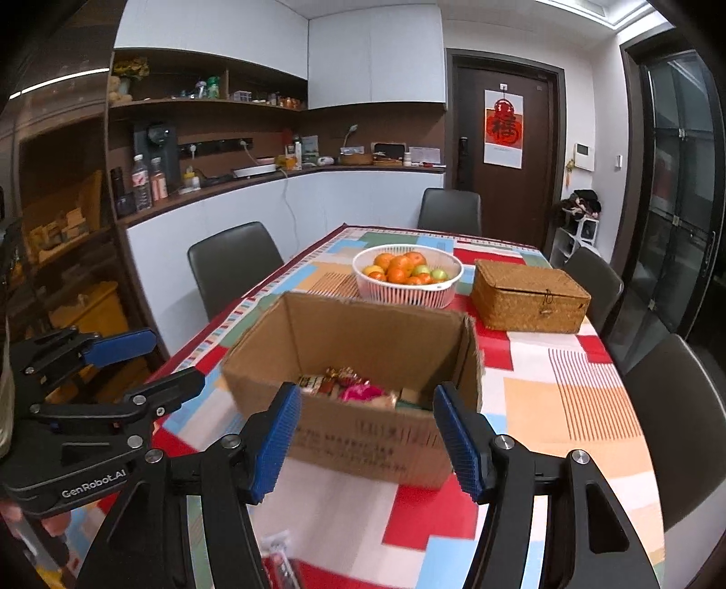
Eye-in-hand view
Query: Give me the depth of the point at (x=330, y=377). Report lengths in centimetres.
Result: Approximately 39 centimetres
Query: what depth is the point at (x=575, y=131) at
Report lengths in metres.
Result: Approximately 1.38 metres
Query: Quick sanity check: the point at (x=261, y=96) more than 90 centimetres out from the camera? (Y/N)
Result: Y
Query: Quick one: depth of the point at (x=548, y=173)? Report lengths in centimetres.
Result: Approximately 177 centimetres
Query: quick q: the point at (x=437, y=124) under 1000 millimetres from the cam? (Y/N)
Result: N
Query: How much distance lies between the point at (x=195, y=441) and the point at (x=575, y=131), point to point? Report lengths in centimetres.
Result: Approximately 268 centimetres
